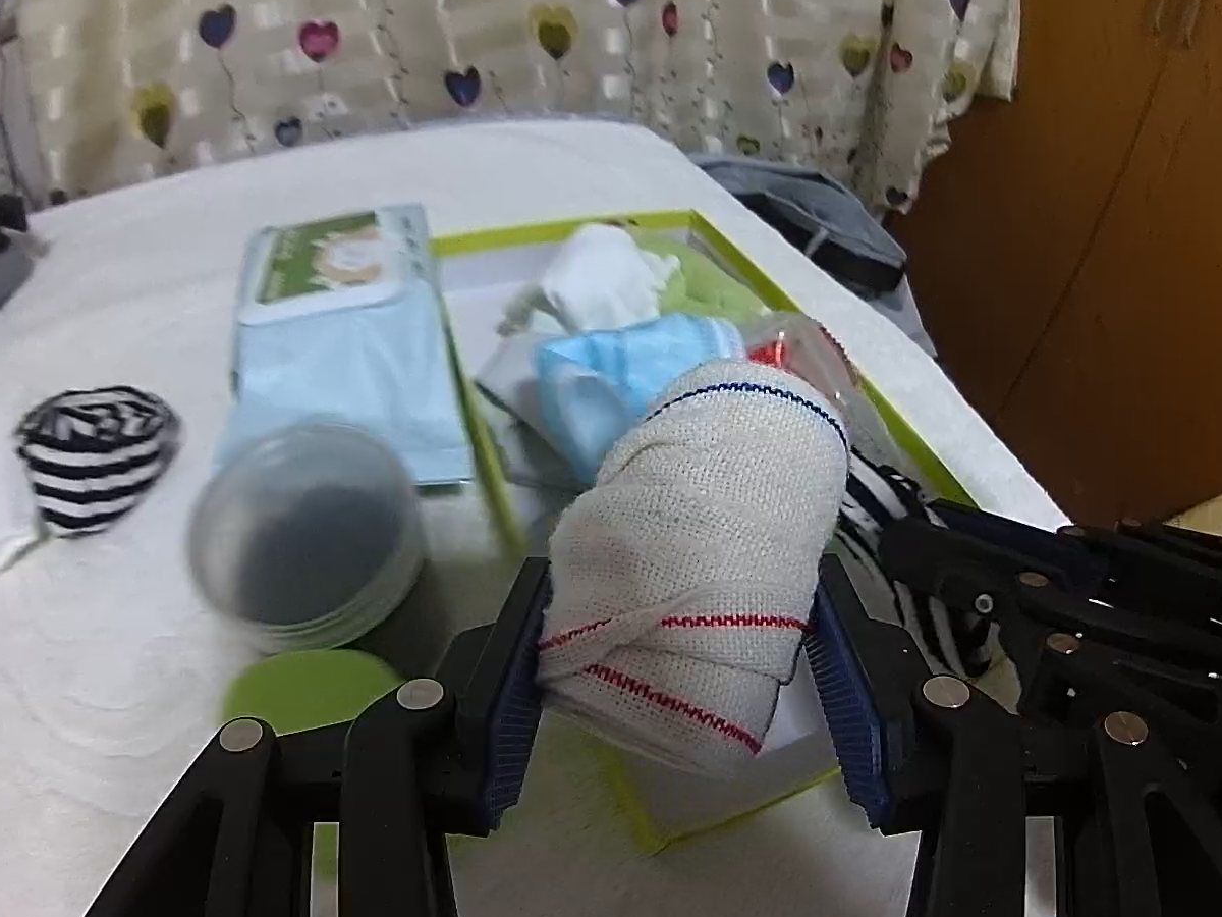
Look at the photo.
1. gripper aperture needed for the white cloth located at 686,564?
About 4.5 centimeters
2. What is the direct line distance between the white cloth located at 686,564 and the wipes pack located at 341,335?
About 15.3 centimeters
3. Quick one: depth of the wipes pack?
About 18.5 centimeters
